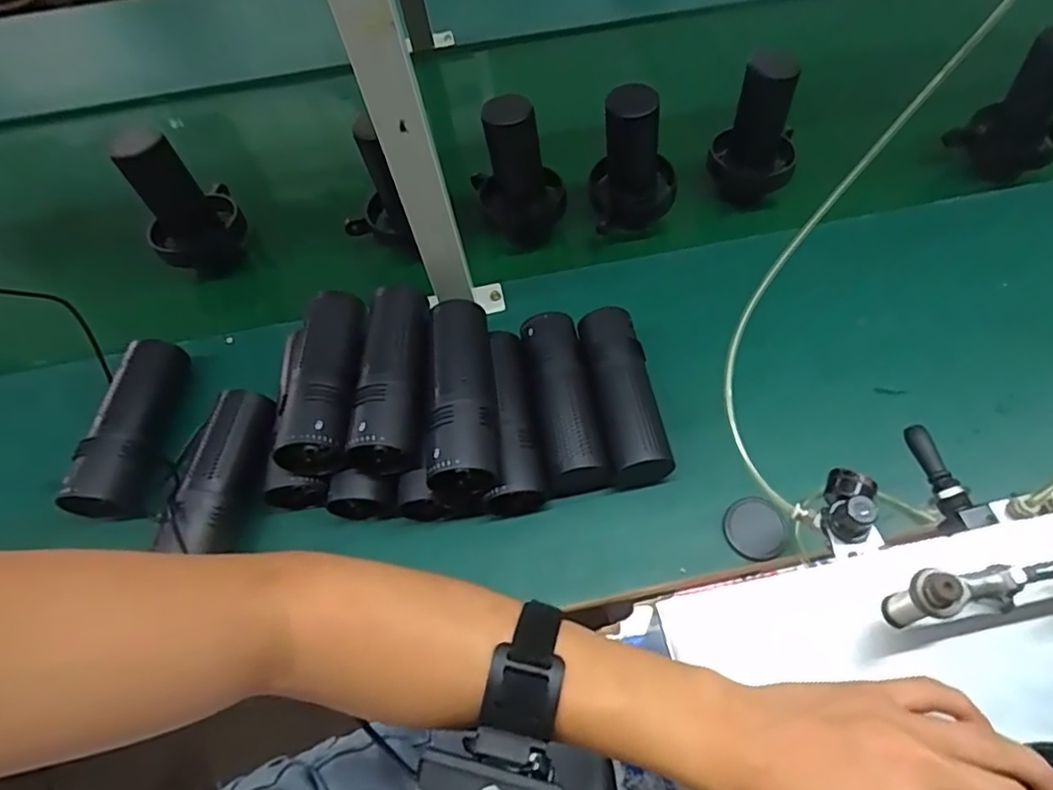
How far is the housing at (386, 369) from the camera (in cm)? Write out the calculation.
Edges: (409, 286), (378, 474)
Physical size ~ 16.7 cm
Apparent size = sqrt((409 - 378)**2 + (474 - 286)**2) = 191 px
Focal length ~ 610 px
Depth = focal length * physical size / apparent size = 610 * 16.7 / 191 = 53.3 cm
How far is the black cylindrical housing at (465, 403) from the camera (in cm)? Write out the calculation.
Edges: (462, 299), (462, 505)
Physical size ~ 17.6 cm
Apparent size = 505 - 299 = 206 px
Depth = focal length * physical size / apparent size = 610 * 17.6 / 206 = 52.1 cm
